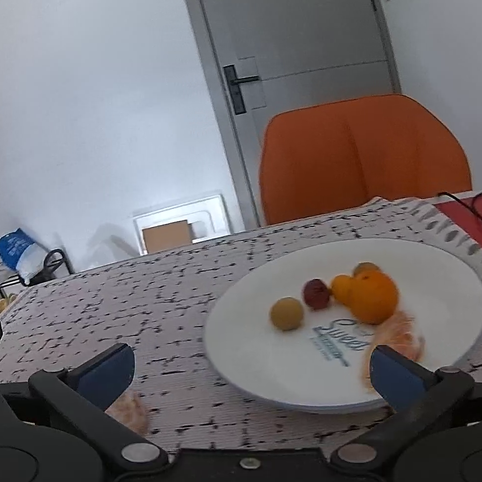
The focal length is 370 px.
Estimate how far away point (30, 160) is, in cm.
168.2
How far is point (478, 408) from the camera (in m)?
0.072
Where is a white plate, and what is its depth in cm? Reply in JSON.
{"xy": [287, 370], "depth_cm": 25.1}
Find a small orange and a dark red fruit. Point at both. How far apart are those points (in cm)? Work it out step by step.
Small orange: pixel (375, 294), depth: about 26.2 cm
Dark red fruit: pixel (317, 294), depth: about 30.2 cm
Gap in the image plane: about 3.7 cm
Depth gap = 30.2 - 26.2 = 4.0 cm
Distance = sqrt(gap in the image plane^2 + depth gap^2) = sqrt(3.7^2 + 4.0^2) = 5.4 cm
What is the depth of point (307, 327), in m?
0.291
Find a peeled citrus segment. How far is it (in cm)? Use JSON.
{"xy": [400, 332], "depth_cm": 22.3}
